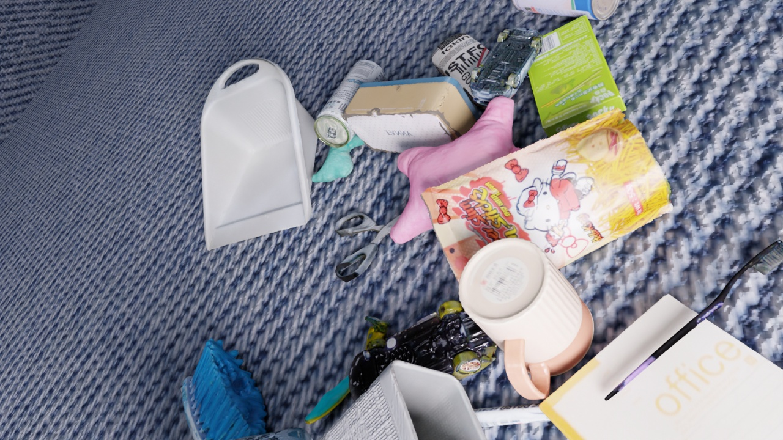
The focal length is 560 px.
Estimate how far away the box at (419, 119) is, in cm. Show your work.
Endpoints: (344, 119), (478, 109)
Actual span ≈ 17.3 cm
Apparent span = √((478 - 344)² + (119 - 109)²) = 134 px
Distance = focal length · actual span / apparent span = 560 · 17.3 / 134 = 72.3 cm
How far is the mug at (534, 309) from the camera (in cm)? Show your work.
Endpoints: (486, 245), (567, 371)
Actual span ≈ 12.5 cm
Apparent span = √((567 - 486)² + (371 - 245)²) = 150 px
Distance = focal length · actual span / apparent span = 560 · 12.5 / 150 = 46.7 cm
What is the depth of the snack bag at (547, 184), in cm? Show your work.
Endpoints: (443, 253), (657, 160)
Actual span ≈ 22.2 cm
Apparent span = √((657 - 443)² + (253 - 160)²) = 233 px
Distance = focal length · actual span / apparent span = 560 · 22.2 / 233 = 53.4 cm
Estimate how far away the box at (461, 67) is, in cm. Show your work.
Endpoints: (431, 57), (471, 89)
Actual span ≈ 6.7 cm
Apparent span = √((471 - 431)² + (89 - 57)²) = 51 px
Distance = focal length · actual span / apparent span = 560 · 6.7 / 51 = 73.6 cm
